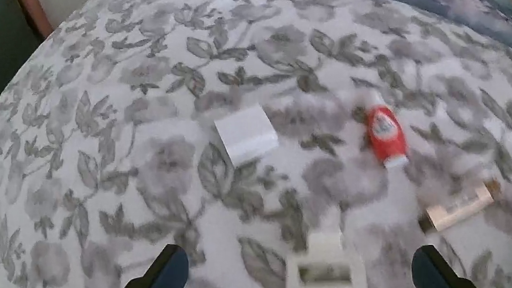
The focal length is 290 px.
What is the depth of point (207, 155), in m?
0.251
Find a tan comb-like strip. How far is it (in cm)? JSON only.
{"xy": [461, 206], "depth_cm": 20.3}
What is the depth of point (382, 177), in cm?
23.7
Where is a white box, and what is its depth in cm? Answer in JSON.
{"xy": [245, 134], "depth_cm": 23.1}
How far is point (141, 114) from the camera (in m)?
0.276
